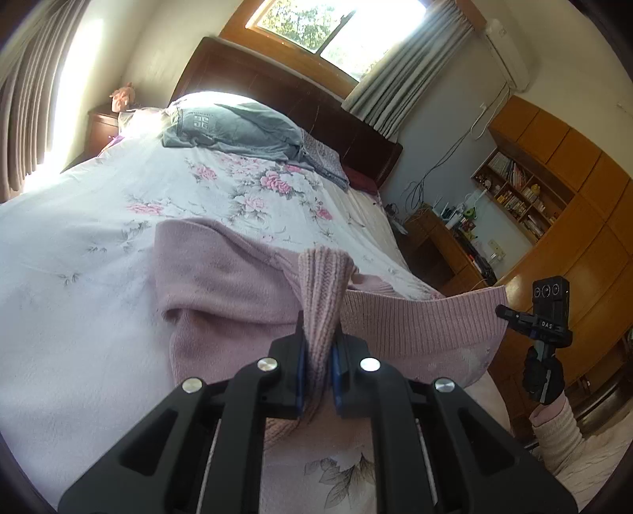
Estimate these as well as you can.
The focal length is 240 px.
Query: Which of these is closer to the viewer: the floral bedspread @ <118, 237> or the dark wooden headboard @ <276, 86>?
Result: The floral bedspread
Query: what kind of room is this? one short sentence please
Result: it's a bedroom.
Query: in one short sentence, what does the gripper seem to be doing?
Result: it seems to be handling a pink knitted garment, maybe to fold it or spread it out.
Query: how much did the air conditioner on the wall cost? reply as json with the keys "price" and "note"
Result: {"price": null, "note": "can't tell the price from a photo"}
